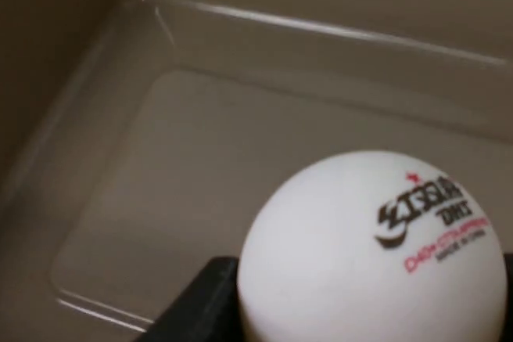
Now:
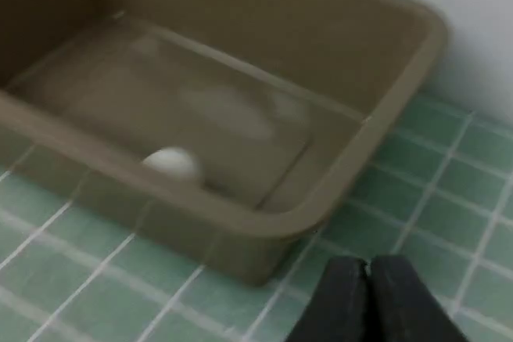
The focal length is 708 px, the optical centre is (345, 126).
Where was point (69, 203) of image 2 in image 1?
out of view
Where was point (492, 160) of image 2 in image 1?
out of view
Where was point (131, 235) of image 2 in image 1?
out of view
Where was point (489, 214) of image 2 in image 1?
out of view
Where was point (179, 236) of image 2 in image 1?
out of view
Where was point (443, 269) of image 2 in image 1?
out of view
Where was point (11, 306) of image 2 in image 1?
out of view
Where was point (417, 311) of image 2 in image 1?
on the gripper
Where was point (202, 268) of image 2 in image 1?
out of view
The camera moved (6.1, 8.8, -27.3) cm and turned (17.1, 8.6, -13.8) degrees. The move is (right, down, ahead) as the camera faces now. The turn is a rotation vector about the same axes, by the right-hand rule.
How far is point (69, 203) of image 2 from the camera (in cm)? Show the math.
In image 1: out of view, so can't triangulate
Estimated depth: about 46.7 cm
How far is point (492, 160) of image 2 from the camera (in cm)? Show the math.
In image 1: out of view, so can't triangulate
Estimated depth: about 54.2 cm
